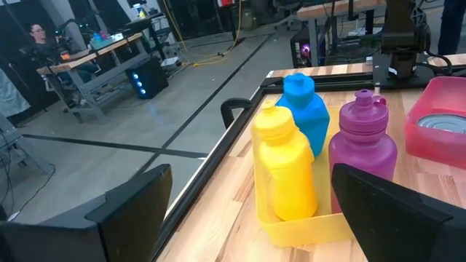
Straight-line range from the fingertips to the blue bottle at pixel (306, 116): 0.30 m.
The horizontal offset in the image from the tool tip to the purple bottle at pixel (362, 145) is 0.13 m right.
Laterally, the yellow bottle at pixel (283, 171) lies away from the gripper tips by 0.05 m right.
Measured along the approach axis, the fingertips are short of the purple bottle at pixel (362, 145) by 0.14 m.
